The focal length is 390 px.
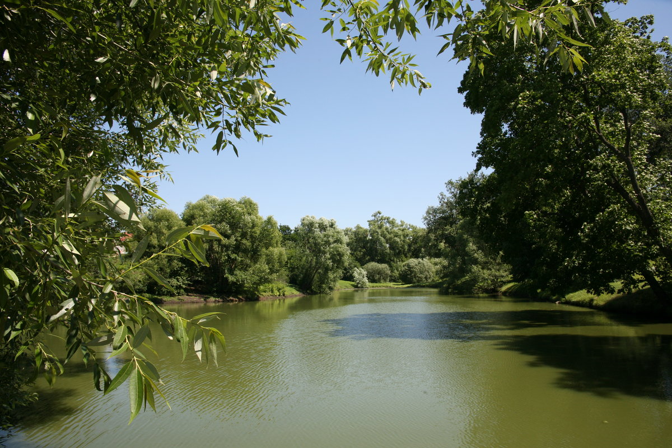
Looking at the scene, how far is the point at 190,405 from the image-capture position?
22.7 ft

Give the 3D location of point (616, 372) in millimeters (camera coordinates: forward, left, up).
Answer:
(8000, -5801, -3077)

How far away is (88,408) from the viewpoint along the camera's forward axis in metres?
6.74

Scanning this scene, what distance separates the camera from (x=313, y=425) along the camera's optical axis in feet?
19.9

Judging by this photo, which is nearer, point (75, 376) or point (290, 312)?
point (75, 376)

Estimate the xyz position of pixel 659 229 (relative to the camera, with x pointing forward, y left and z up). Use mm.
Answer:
(10055, -8396, -145)

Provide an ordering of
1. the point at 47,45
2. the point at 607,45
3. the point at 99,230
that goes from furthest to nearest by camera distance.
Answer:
the point at 607,45, the point at 47,45, the point at 99,230

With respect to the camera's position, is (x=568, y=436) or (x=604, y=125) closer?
(x=568, y=436)

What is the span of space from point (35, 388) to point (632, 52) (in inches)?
667

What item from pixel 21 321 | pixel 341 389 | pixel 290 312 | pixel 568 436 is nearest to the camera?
pixel 21 321

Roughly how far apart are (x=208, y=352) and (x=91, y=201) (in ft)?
2.47

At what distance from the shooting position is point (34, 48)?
95.1 inches

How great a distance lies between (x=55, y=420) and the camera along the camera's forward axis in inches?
244

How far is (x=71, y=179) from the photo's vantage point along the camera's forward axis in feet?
6.15

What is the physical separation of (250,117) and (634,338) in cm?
1299

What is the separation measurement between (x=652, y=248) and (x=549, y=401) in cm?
608

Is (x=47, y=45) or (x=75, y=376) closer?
(x=47, y=45)

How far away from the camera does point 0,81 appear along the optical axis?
2621 millimetres

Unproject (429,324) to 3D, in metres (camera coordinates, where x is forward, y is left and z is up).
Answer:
(15.73, -3.81, -4.10)

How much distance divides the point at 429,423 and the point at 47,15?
658cm

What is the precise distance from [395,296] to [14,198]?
106 feet

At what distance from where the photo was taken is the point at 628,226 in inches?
402

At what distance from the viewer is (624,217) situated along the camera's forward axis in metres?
10.4
